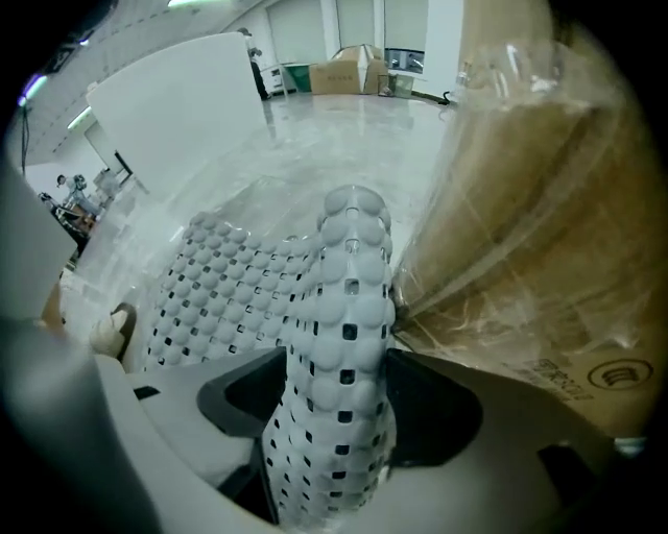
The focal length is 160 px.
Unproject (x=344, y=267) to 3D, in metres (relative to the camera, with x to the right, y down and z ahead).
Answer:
(0.008, -0.002, 0.123)

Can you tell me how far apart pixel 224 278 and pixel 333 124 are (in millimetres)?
786

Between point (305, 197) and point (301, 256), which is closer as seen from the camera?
point (301, 256)

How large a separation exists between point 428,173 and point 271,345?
0.495 m

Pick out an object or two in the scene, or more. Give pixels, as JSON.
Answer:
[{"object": "mat", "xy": [350, 312]}]

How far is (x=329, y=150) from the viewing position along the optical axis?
1.357 feet

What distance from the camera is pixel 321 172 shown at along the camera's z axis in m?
0.351

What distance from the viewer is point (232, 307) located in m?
0.188

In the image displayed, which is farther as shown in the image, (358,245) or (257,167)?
(257,167)

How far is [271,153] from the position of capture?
1.450 feet

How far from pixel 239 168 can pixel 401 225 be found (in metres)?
0.521

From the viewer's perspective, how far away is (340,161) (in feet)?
1.230

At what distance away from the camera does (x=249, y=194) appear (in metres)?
0.331

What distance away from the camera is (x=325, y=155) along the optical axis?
1.304 ft

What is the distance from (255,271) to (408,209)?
290 millimetres

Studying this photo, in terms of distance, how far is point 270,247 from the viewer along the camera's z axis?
237 millimetres

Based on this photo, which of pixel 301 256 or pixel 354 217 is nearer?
pixel 354 217

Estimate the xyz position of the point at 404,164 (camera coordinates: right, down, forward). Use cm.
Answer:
(18.8, -28.7, 35.8)
